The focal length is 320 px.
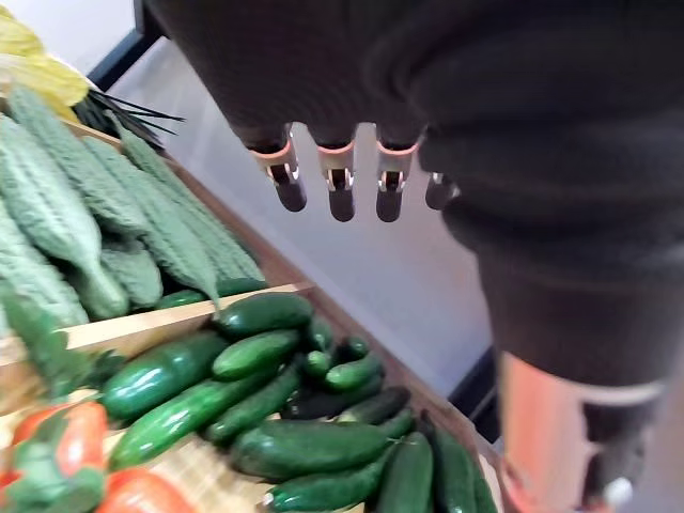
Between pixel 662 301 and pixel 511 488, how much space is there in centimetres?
6.1

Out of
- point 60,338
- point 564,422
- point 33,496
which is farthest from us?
point 60,338

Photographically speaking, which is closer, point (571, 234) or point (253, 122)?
point (571, 234)

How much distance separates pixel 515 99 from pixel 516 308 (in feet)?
0.131

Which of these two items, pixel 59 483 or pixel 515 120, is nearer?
pixel 515 120

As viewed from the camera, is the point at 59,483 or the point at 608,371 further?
the point at 59,483

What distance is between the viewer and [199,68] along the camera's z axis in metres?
0.068

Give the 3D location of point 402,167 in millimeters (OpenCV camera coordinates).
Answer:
(26, -51, 166)

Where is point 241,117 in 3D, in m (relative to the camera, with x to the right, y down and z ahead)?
(-0.027, -0.037, 0.079)

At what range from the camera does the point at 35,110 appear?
1.026 feet

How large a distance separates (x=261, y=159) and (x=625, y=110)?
0.122 meters

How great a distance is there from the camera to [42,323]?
165mm

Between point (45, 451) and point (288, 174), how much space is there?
147 mm

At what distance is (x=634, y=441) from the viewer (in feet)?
0.230

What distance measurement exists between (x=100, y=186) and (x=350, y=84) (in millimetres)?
321

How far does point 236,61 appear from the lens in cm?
6.3

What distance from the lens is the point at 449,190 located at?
0.154 meters

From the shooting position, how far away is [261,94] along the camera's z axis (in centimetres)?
7.0

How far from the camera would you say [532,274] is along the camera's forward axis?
0.060 meters

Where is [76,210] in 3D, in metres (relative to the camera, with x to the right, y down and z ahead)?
(-0.213, -0.044, 0.251)

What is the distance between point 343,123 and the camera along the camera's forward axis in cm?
7.5

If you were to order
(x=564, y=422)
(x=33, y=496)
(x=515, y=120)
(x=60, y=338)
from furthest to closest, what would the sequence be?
(x=60, y=338) > (x=33, y=496) > (x=564, y=422) > (x=515, y=120)

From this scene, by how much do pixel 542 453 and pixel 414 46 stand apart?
90mm
